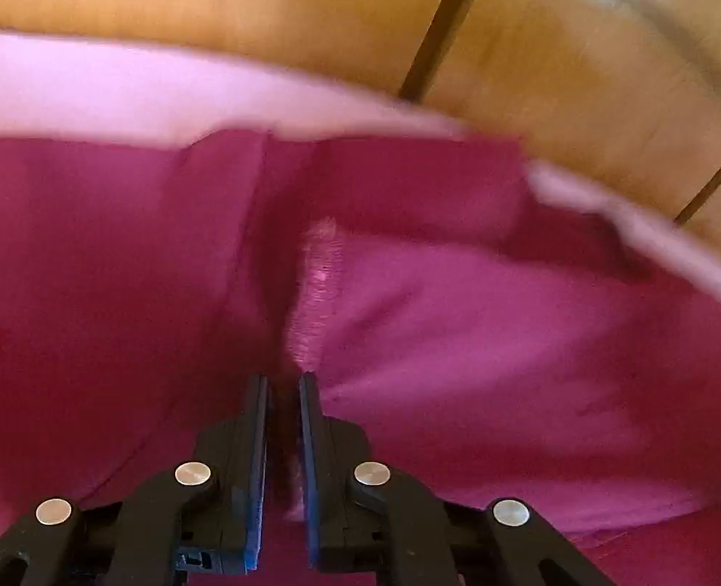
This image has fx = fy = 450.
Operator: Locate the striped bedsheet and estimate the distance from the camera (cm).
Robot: no striped bedsheet in view
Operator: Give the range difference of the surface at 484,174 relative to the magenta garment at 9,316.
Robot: approximately 10 cm
